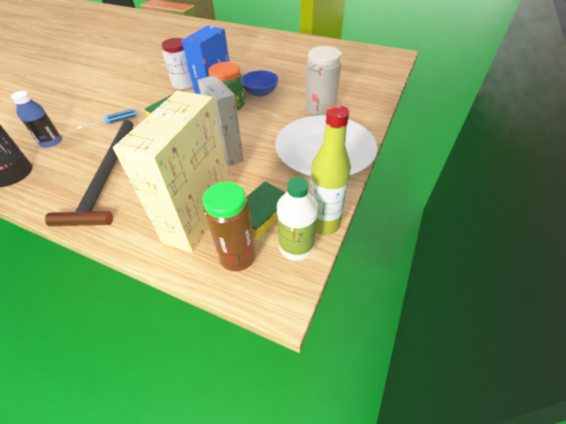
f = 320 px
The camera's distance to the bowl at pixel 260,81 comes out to 37 inches.
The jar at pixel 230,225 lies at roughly 17 inches from the camera.
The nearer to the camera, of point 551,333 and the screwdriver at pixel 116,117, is point 551,333.
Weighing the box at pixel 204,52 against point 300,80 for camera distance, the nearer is the box at pixel 204,52.
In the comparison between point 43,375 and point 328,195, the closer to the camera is point 328,195.
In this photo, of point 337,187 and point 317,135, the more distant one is point 317,135.
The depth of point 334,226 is 22 inches.
